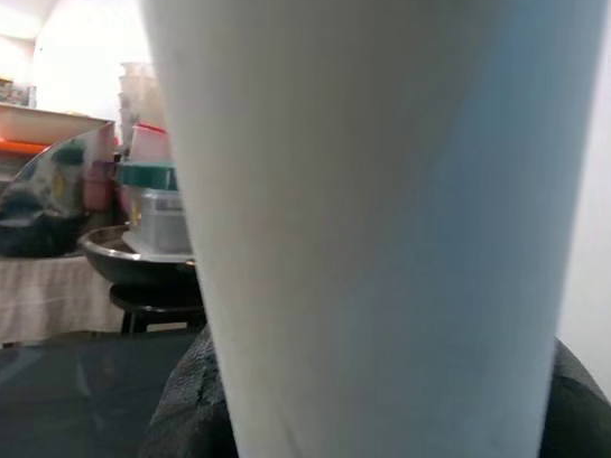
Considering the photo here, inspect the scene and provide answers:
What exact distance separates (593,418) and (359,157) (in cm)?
5.1

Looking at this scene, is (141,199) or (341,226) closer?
(341,226)

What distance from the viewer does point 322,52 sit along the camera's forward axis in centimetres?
4.5

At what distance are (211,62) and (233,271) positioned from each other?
0.98 inches

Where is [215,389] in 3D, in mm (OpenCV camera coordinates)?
(-13, 24, 68)

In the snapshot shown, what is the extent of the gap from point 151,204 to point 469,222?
3.306ft

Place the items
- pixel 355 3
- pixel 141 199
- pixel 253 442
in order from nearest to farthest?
pixel 355 3, pixel 253 442, pixel 141 199

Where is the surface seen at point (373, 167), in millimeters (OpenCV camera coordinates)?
(7, -6, 48)

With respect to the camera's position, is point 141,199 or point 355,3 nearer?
point 355,3

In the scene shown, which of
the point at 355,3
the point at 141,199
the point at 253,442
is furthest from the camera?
the point at 141,199

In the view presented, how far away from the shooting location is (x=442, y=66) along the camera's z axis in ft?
0.147

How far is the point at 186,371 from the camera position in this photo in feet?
0.246

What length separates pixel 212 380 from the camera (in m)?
0.069

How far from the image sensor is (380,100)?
1.80 inches

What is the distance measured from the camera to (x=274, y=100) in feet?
0.159

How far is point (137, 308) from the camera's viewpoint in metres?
1.061

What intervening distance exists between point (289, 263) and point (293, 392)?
0.018m

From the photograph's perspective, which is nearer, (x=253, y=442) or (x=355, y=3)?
(x=355, y=3)

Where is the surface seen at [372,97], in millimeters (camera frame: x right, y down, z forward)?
(7, -13, 46)

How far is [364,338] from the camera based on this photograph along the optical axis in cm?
5.4

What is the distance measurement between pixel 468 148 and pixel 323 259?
0.020 meters

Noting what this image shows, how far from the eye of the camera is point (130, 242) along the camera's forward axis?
1102 mm
